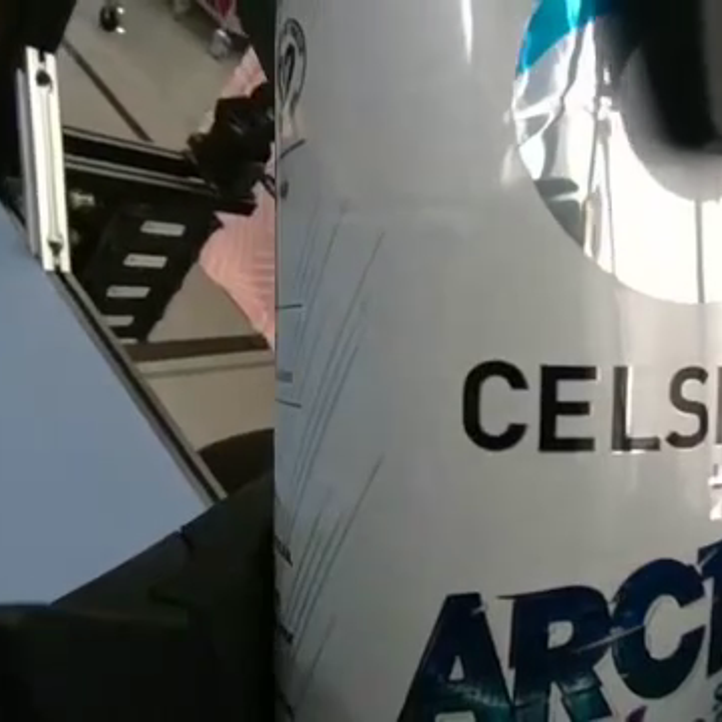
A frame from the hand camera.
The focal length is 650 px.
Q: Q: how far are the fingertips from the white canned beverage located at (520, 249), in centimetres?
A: 6 centimetres.
